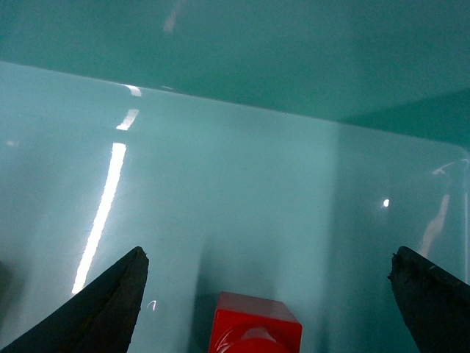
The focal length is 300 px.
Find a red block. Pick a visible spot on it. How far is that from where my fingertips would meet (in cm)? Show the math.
Where the fingertips would meet: pixel (265, 250), depth ≈ 10.1 cm
Red block: pixel (255, 323), depth ≈ 10.0 cm
Forward = object depth - fingertip depth = 10.0 - 10.1 = -0.1 cm
Right of the fingertips ≈ -0.4 cm
Down from the fingertips ≈ 2.4 cm
Total distance = √(forward² + right² + down²) = √((-0.1)² + (-0.4)² + 2.4²) = 2.4 cm
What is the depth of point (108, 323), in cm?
7.5
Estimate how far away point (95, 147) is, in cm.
14.8
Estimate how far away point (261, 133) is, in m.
0.15
